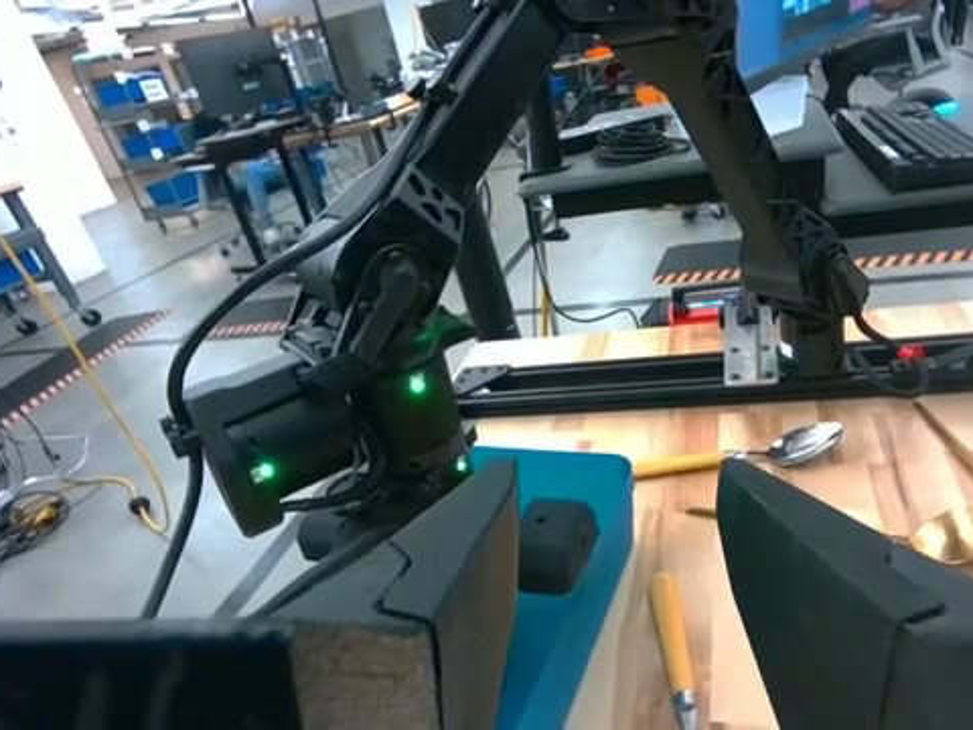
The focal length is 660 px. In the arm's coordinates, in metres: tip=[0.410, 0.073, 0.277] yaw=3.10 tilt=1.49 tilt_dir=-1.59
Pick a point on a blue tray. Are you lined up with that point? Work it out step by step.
Blue tray: pixel (588, 477)
Going straight down, the gripper lands: below the image
Offset right in the image ≈ -0.035 m
Offset up in the image ≈ 0.324 m
Image right, in the arm's axes = (cos(yaw), sin(yaw)) = (cos(3.10), sin(3.10)) = (-0.999, 0.042)
Image up, in the arm's axes = (-sin(yaw), cos(yaw)) = (-0.042, -0.999)
Move = offset right * image right + offset up * image up = -0.035 * (-0.999, 0.042) + 0.324 * (-0.042, -0.999) = (0.021, -0.325) m
New position = tip + move = (0.410, 0.073) + (0.021, -0.325) = (0.431, -0.252) m
Distance to move = sqrt(0.021^2 + (-0.325)^2) = 0.326 m
Lined up (within 0.02 m)? 0.326 >= 0.02, so no
